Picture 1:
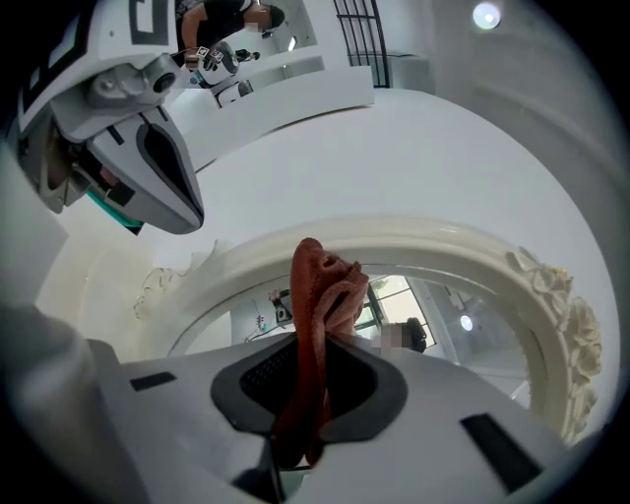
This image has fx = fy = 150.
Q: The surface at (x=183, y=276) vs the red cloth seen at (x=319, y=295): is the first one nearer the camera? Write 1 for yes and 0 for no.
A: 0
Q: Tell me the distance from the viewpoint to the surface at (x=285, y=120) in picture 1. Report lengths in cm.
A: Approx. 65.9 cm
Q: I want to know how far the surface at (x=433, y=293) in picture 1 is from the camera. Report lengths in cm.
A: Approx. 472.9 cm
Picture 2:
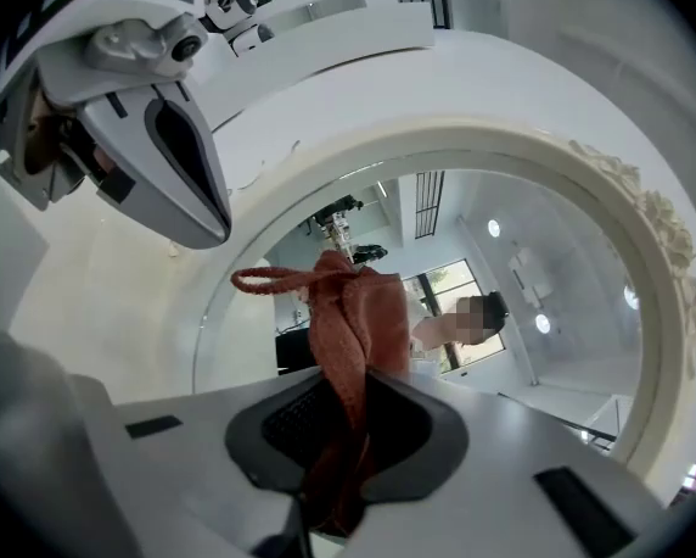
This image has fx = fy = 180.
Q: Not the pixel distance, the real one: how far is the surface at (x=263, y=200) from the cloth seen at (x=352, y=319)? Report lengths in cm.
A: Approx. 18.4 cm
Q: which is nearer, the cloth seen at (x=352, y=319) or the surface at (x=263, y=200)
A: The cloth seen at (x=352, y=319)
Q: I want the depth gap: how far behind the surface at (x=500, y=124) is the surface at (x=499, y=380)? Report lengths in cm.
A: Approx. 412.7 cm
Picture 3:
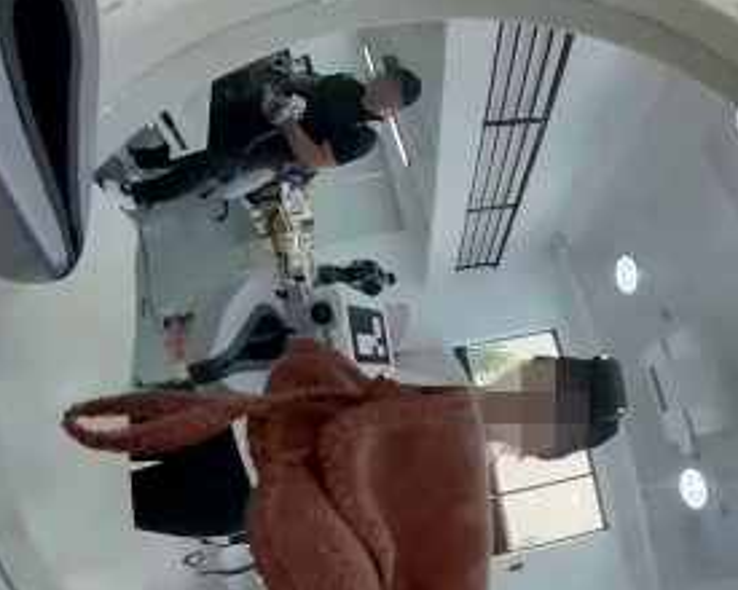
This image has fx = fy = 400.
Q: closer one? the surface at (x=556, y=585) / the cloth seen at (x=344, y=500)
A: The cloth seen at (x=344, y=500)
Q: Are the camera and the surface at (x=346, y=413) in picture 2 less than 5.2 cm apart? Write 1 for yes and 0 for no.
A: 0
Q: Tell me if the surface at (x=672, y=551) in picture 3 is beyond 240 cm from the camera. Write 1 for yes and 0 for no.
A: 1
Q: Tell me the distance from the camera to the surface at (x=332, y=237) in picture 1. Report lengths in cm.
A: Approx. 14.7 cm
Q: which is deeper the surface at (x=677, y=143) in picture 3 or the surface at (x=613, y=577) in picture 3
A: The surface at (x=613, y=577) in picture 3
